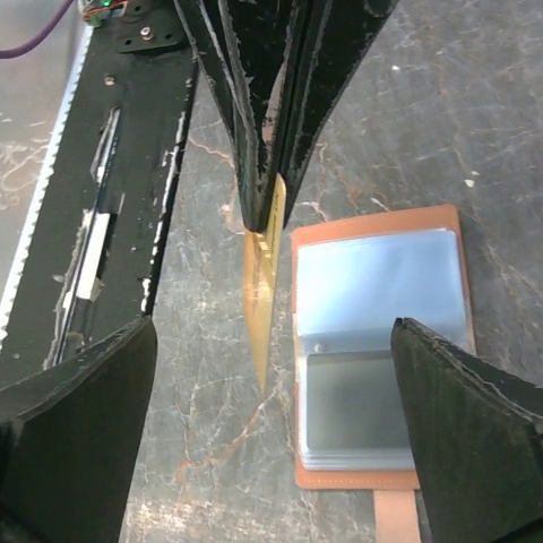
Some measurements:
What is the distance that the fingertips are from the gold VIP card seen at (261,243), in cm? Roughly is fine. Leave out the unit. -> 3
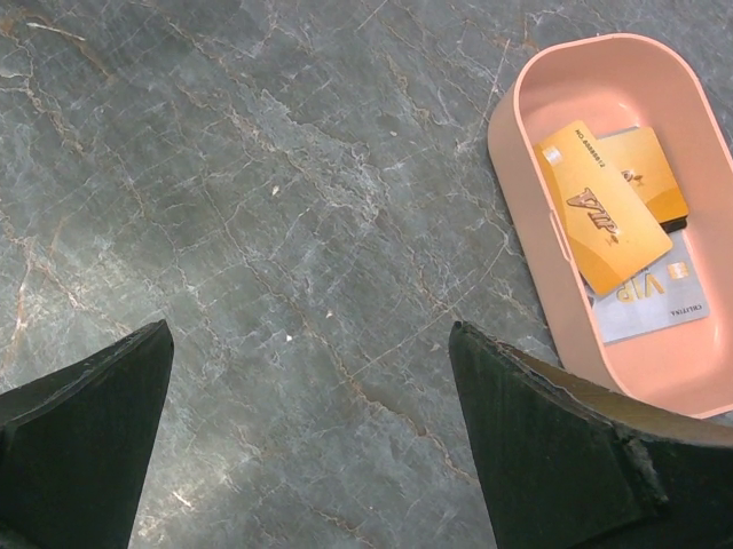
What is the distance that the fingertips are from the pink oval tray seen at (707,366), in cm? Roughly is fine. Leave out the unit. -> 24
